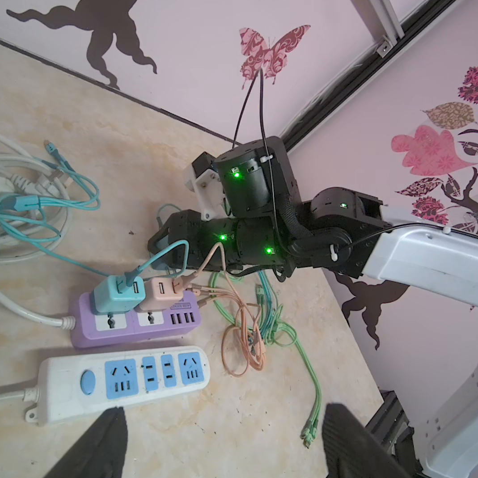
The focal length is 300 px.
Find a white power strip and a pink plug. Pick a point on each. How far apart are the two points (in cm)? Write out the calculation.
White power strip: at (123, 378), depth ≈ 30.8 cm
Pink plug: at (160, 295), depth ≈ 32.8 cm
Difference across the image ≈ 8.4 cm
Depth difference = 32.8 - 30.8 = 2.0 cm
Straight-line distance = √(difference across the image² + depth difference²) = √(8.4² + 2.0²) = 8.6 cm
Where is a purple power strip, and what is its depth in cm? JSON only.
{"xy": [95, 330], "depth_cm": 31.0}
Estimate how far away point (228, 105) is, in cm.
77.6
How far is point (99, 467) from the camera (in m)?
0.077
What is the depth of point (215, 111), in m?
0.775
